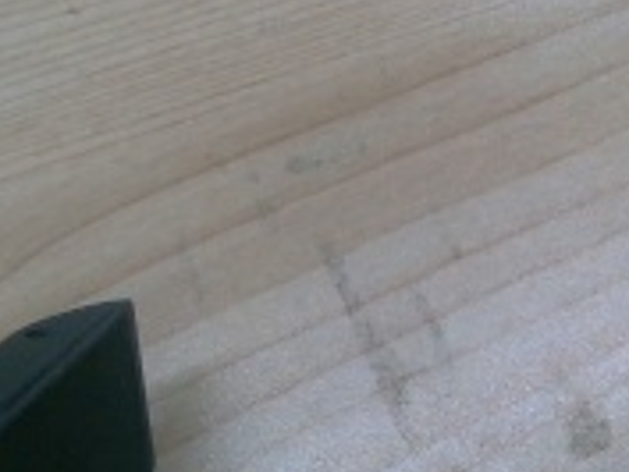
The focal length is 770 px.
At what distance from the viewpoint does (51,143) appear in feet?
0.44

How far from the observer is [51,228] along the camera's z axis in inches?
4.98

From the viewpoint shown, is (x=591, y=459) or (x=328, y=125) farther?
(x=328, y=125)

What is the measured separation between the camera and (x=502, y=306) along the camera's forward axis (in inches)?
4.36

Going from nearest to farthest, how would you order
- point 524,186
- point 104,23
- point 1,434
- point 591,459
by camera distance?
1. point 1,434
2. point 591,459
3. point 524,186
4. point 104,23

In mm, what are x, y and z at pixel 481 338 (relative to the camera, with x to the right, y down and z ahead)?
(24, 15, 109)

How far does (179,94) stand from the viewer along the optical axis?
0.446 ft

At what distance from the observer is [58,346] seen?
79 millimetres

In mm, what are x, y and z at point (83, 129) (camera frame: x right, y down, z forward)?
(-37, -17, 135)

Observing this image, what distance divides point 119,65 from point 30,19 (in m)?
0.02

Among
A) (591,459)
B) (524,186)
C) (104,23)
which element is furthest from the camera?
(104,23)

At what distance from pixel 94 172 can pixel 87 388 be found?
5.9cm

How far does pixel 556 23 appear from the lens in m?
0.14

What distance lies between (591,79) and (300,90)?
0.05m

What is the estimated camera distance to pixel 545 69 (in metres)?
0.13

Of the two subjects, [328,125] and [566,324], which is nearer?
[566,324]

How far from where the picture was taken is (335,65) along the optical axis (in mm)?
135

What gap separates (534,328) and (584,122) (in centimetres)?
3.8

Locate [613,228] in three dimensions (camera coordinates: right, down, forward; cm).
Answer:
(4.6, -0.1, 11.5)

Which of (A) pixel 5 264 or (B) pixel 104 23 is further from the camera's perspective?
(B) pixel 104 23

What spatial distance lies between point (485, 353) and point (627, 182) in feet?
0.12

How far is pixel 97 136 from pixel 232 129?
22 mm

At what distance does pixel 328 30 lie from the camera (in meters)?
0.14
